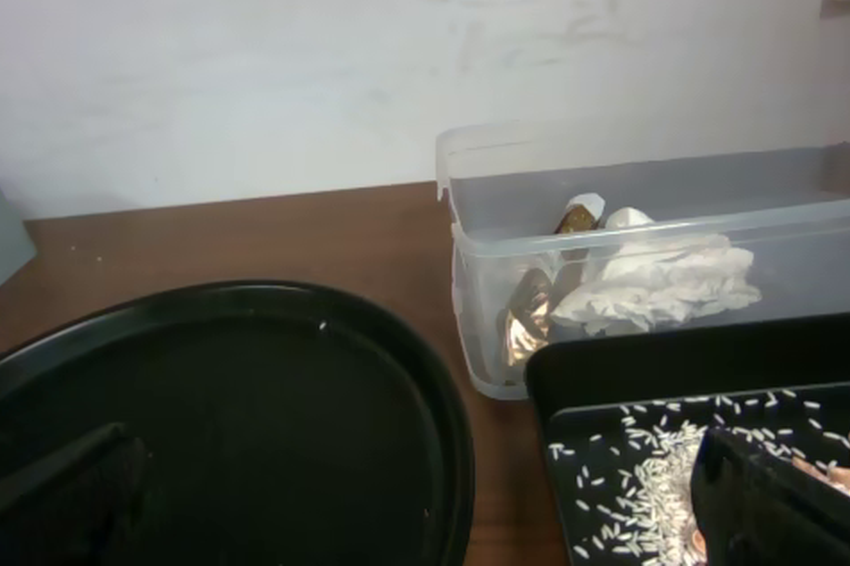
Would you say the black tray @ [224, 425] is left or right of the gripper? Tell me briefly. Left for the black tray @ [224, 425].
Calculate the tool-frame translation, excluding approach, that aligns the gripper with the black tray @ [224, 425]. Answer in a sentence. It's 4.5 inches to the left and 6.7 inches down.
